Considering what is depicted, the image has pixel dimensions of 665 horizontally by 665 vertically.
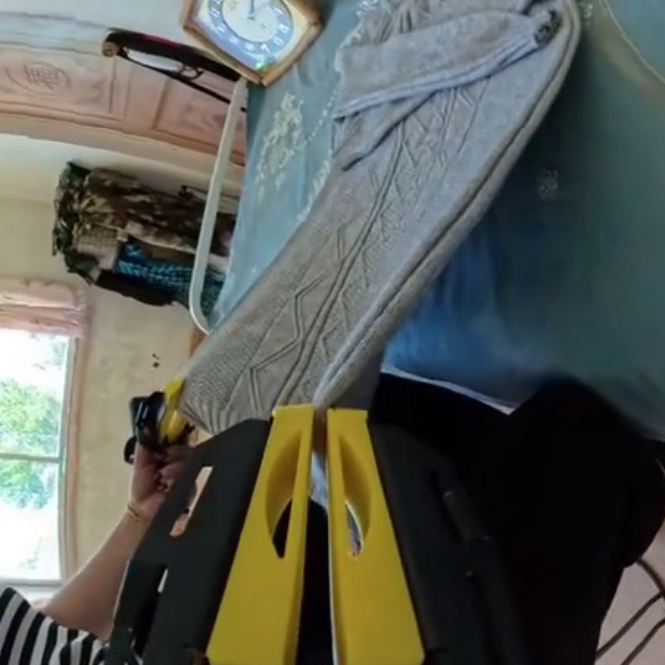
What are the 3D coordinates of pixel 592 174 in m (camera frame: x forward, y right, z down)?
(0.307, 0.218, -0.144)

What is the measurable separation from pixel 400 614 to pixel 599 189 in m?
0.366

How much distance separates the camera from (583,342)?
30.6 cm

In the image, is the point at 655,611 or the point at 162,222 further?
the point at 162,222

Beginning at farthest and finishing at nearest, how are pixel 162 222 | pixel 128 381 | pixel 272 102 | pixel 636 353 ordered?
pixel 128 381
pixel 162 222
pixel 272 102
pixel 636 353

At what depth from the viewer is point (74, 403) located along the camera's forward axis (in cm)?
278.3

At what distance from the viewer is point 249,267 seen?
41.69 inches

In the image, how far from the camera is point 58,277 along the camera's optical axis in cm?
269.2

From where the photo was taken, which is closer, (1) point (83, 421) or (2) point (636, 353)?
(2) point (636, 353)

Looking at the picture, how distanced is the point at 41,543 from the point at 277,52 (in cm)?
388.9

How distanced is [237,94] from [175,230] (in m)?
1.212

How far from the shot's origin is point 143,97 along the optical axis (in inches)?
65.72

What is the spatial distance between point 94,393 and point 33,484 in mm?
1025

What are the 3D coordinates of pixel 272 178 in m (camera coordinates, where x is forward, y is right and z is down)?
(1.053, -0.150, -0.405)

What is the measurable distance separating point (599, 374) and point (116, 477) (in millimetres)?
3482

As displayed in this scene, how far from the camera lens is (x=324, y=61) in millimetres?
923

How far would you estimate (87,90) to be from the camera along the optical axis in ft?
5.138

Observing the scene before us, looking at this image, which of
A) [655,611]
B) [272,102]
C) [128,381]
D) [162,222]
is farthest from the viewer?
[128,381]

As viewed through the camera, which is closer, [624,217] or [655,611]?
[624,217]

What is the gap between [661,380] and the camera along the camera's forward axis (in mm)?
255

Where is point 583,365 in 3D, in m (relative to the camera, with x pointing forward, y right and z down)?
(0.310, 0.209, 0.019)

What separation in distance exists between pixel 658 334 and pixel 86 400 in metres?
3.388

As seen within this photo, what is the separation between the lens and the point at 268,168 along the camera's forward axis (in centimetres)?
109.7
